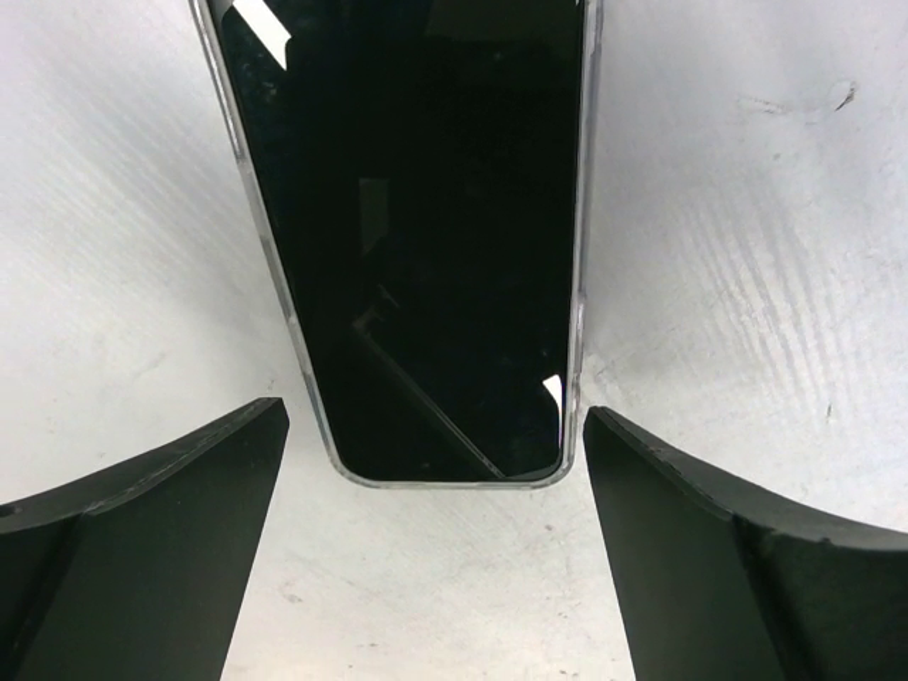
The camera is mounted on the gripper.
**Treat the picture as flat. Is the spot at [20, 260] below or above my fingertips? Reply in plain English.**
The spot at [20, 260] appears above the fingertips in the picture.

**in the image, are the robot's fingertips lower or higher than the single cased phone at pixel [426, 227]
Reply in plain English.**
The robot's fingertips are lower in the image.

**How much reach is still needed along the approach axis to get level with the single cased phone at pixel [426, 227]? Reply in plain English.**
0.8 inches.

